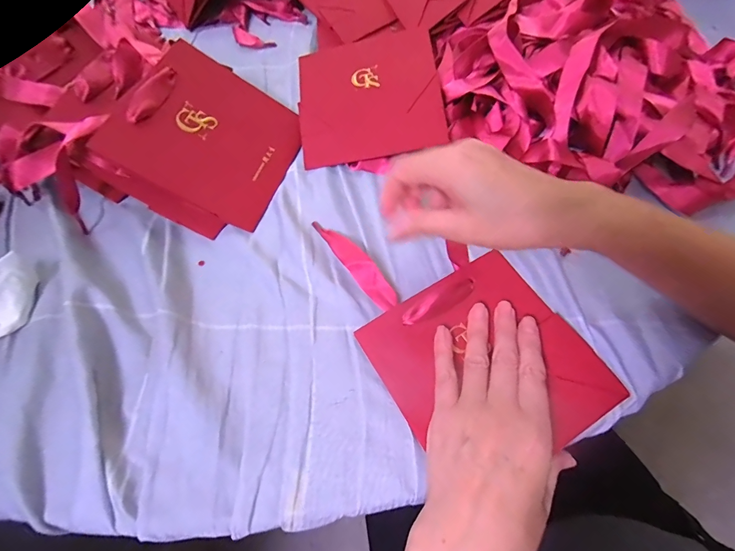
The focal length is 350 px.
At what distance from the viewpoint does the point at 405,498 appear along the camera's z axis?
22.7 centimetres

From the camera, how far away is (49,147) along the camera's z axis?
31.8cm

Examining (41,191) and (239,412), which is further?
(41,191)

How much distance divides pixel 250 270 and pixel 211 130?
137 mm

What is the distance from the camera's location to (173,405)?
0.823 feet

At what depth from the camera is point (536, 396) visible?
22.3 centimetres

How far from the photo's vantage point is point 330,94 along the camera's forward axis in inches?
13.93

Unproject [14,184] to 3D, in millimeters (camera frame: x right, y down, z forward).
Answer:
(-308, -79, 309)

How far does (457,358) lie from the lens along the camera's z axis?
262 mm

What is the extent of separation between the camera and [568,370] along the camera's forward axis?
250mm

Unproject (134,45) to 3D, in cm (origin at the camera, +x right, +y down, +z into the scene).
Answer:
(-21.2, -21.0, 32.2)

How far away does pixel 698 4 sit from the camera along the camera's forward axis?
447 mm

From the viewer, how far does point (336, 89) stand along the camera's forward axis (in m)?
0.357

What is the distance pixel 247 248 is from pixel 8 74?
10.20 inches

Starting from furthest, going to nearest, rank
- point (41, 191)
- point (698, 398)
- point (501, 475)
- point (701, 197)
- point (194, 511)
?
point (698, 398) > point (41, 191) > point (701, 197) > point (194, 511) > point (501, 475)

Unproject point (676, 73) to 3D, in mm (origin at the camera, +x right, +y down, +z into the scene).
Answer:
(256, -168, 294)

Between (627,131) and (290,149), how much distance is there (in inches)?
11.62

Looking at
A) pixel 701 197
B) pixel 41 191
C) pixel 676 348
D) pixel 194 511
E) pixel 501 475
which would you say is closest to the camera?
pixel 501 475

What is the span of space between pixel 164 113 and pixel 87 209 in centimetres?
12.1

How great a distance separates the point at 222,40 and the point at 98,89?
0.584 feet

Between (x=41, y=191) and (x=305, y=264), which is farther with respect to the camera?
(x=41, y=191)

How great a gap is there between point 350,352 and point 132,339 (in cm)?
17.0

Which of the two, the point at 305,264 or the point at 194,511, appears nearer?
the point at 194,511
